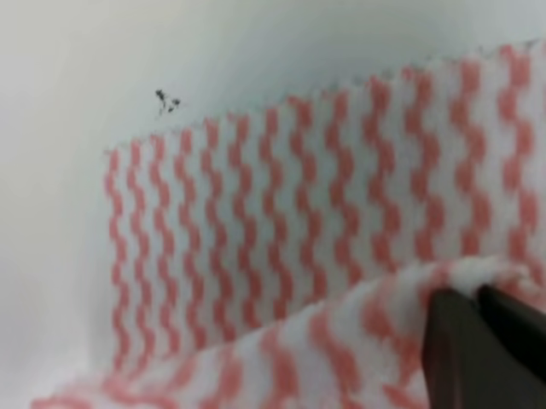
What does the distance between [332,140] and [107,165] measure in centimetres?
11.6

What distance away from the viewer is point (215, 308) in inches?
8.06

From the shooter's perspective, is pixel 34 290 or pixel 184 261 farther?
pixel 34 290

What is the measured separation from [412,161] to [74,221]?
0.559ft

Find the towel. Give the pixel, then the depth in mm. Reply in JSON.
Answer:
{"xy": [257, 221], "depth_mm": 204}

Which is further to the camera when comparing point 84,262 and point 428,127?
point 84,262

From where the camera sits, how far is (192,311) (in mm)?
213

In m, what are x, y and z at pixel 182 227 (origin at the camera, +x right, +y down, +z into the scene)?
(-0.033, 0.003, 0.212)

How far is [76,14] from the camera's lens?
26.7cm

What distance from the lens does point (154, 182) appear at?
0.219 meters

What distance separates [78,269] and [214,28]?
131 mm

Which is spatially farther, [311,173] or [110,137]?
[110,137]

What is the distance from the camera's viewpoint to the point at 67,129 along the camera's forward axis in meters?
0.267

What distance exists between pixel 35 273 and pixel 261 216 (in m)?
0.138

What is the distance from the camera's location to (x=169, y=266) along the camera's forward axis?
0.224 metres

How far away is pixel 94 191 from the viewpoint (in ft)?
0.827

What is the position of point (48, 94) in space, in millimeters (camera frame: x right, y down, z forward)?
(-114, -66, 276)

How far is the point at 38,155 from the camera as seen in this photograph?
0.908ft
